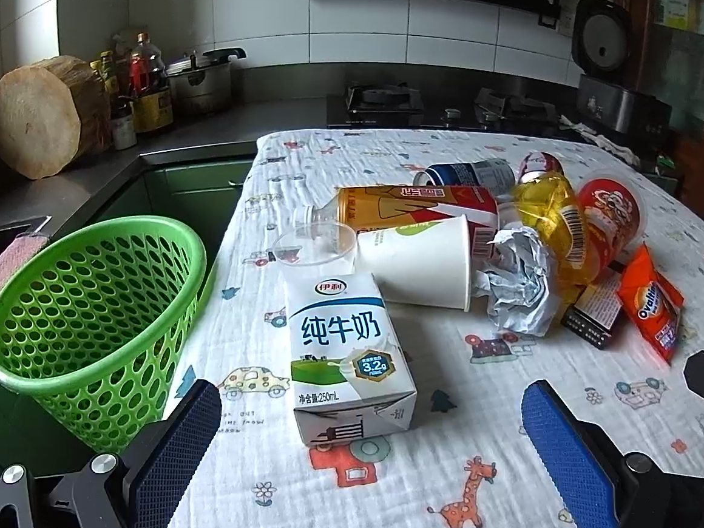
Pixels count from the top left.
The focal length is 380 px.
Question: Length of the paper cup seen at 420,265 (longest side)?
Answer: ~81 mm

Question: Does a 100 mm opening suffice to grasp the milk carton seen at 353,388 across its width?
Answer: yes

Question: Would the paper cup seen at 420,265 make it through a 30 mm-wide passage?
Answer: no

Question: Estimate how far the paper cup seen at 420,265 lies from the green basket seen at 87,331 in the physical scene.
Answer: ~441 mm

